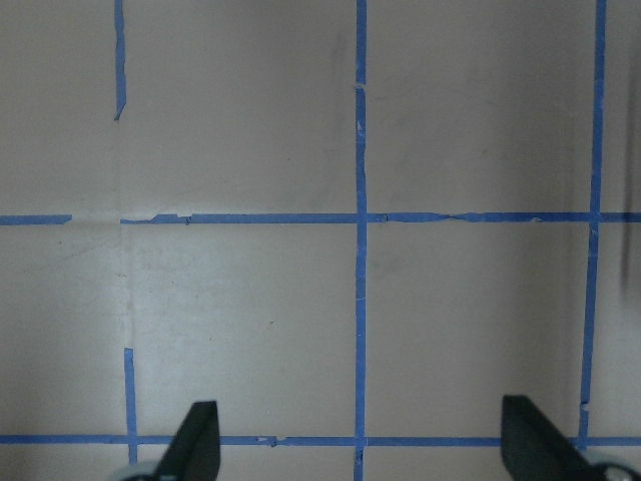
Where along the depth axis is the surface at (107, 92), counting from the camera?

0.470 m.

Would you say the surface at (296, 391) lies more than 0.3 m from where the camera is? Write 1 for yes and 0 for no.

1

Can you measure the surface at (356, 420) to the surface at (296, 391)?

0.070 m or so.

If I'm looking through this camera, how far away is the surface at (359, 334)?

Close to 0.487 m.

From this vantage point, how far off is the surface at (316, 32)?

Looks like 0.463 m.

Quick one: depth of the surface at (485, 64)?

It's about 0.462 m away.

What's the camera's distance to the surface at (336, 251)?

That's 0.480 m.

